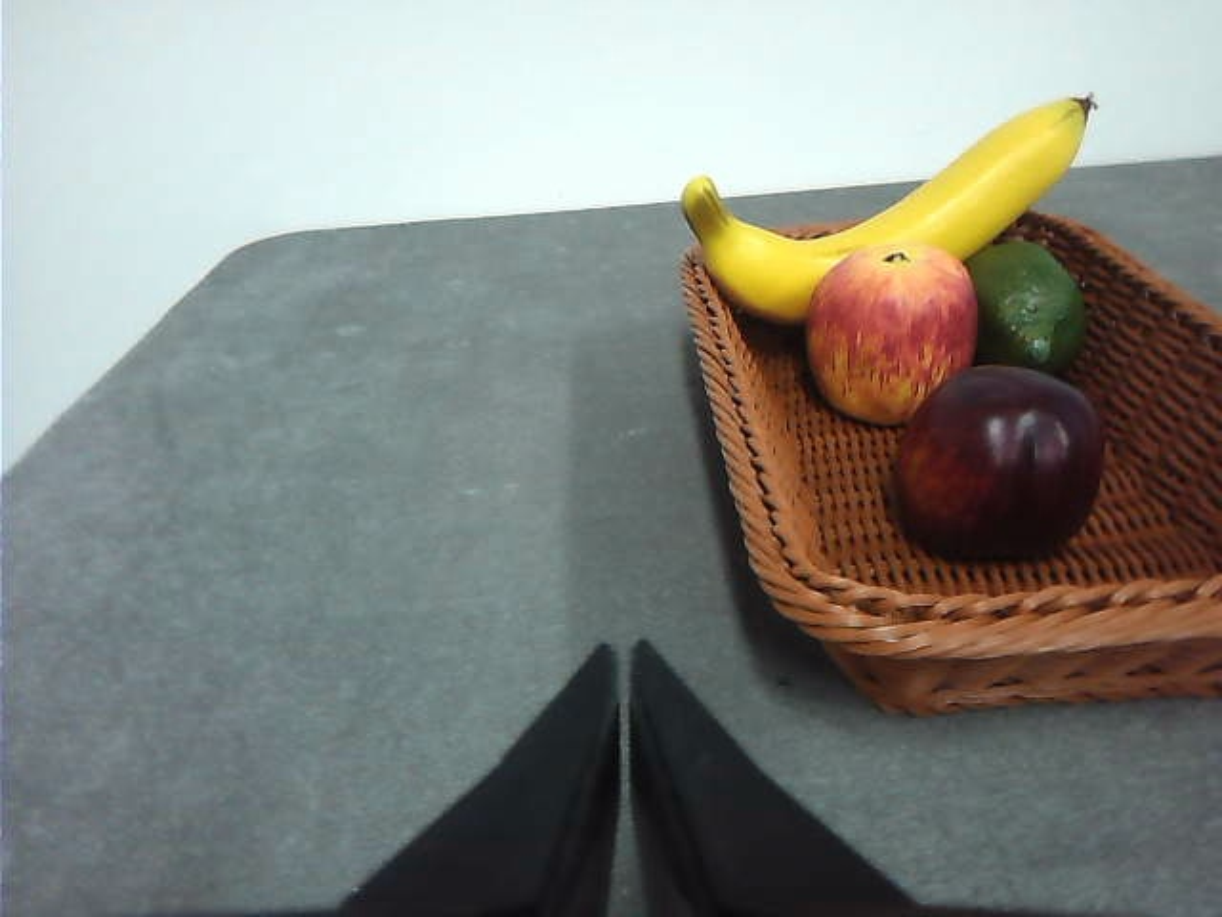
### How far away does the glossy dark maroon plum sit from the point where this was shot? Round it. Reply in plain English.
I'd estimate 26 cm.

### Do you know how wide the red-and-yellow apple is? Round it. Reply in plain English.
Around 7 cm across.

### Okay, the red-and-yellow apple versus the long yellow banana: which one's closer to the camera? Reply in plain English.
Should be the red-and-yellow apple.

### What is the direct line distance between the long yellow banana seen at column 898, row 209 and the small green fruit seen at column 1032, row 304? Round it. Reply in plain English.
Roughly 8 cm in a straight line.

